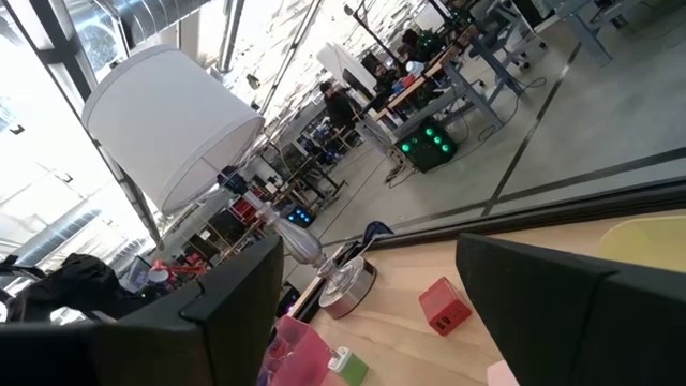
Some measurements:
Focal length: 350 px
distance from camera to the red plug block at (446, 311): 0.39 m
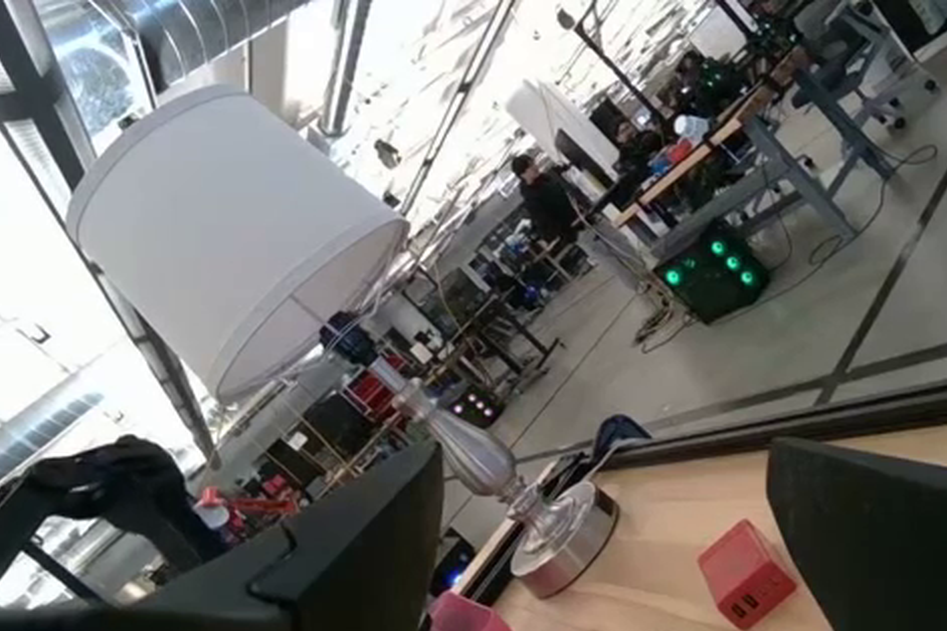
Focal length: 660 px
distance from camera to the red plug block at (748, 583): 0.39 m
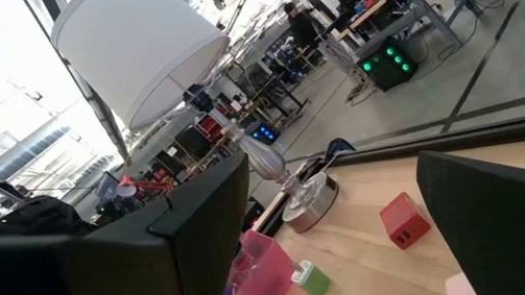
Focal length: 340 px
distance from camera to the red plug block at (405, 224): 0.39 m
